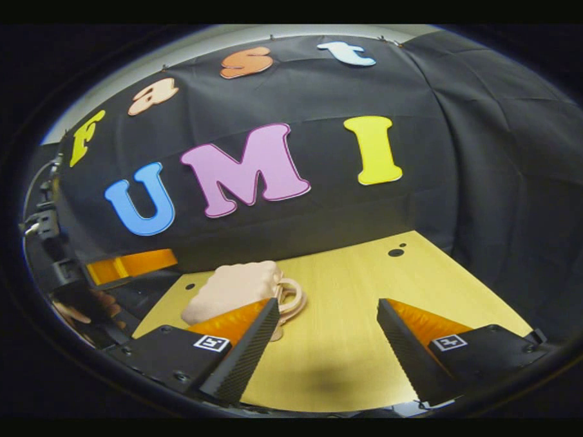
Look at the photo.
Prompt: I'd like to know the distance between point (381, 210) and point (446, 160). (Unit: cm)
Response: Measured point to point, point (381, 210) and point (446, 160) are 38 centimetres apart.

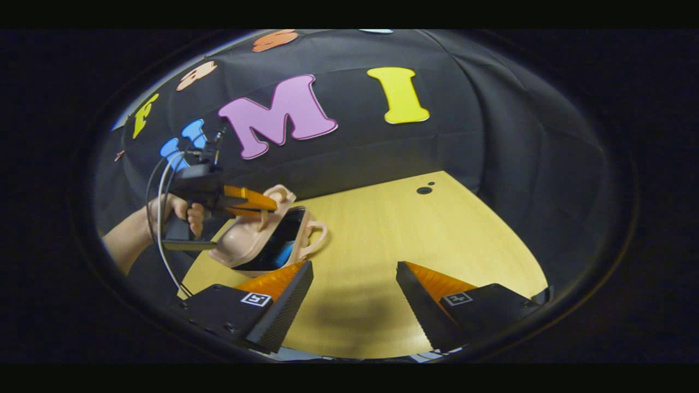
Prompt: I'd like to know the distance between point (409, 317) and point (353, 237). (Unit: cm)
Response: Measured point to point, point (409, 317) and point (353, 237) are 28 centimetres apart.

